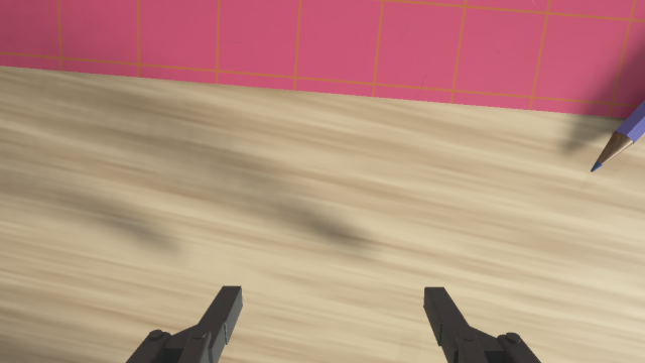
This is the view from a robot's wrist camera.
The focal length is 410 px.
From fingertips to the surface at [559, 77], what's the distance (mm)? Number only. 134
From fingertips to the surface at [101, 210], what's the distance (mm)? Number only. 114
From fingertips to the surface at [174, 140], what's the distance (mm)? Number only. 98
